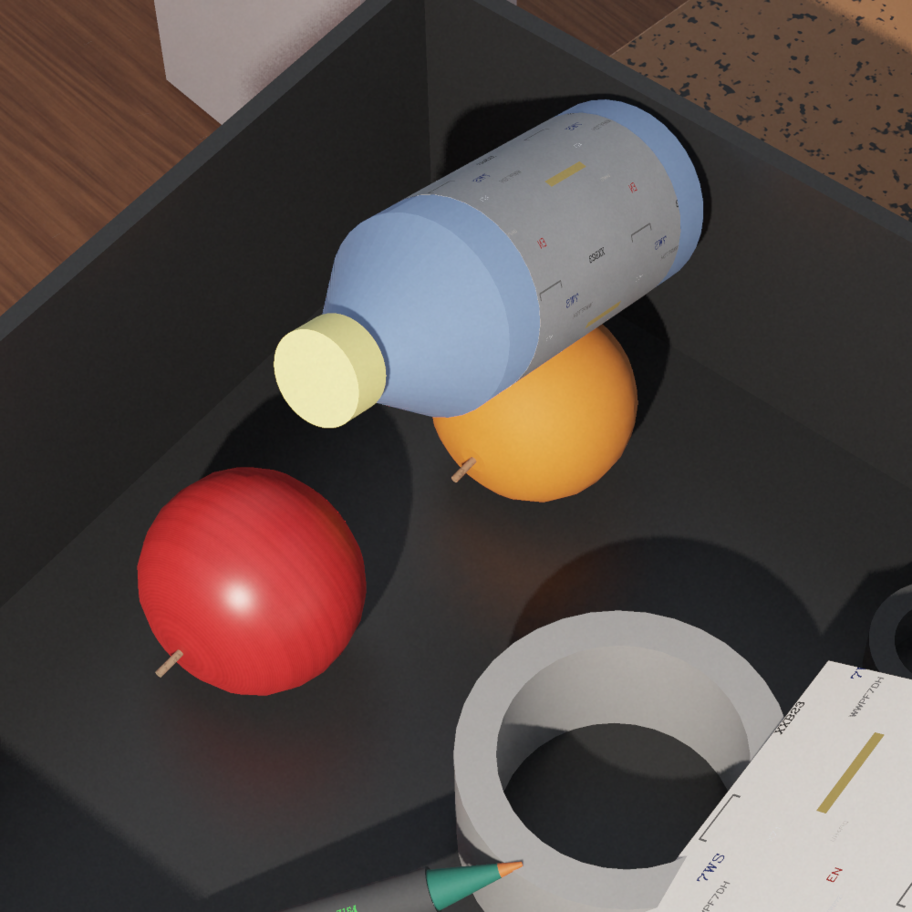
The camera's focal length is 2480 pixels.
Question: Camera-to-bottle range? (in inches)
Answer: 28.3 inches

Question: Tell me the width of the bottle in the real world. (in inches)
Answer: 2.5 inches

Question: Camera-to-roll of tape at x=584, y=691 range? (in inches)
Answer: 30.9 inches

